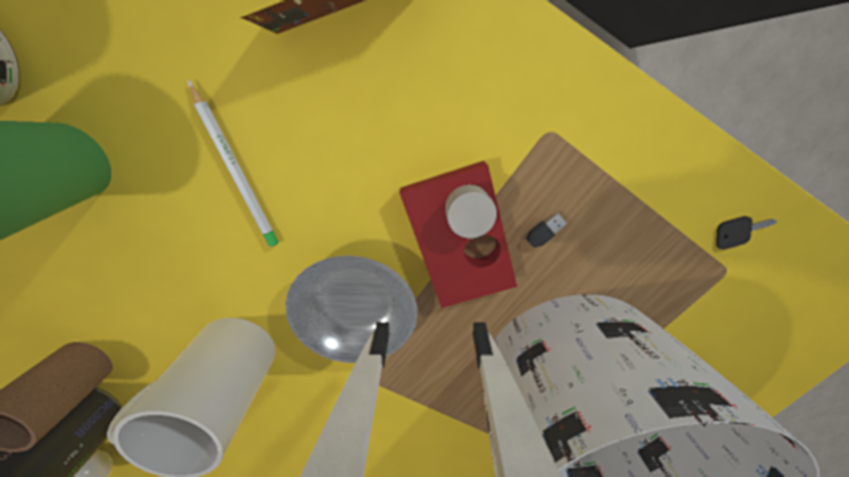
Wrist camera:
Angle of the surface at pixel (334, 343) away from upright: 39°
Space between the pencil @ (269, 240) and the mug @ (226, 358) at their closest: 8.4 cm
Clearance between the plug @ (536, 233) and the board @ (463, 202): 1.7 cm
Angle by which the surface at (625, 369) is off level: 87°
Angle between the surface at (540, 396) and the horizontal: 87°
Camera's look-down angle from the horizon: 66°
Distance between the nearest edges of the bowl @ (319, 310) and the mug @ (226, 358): 4.1 cm
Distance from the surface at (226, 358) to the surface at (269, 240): 9.8 cm
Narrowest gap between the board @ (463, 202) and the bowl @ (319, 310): 1.8 cm
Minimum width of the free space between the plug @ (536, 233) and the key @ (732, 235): 13.2 cm
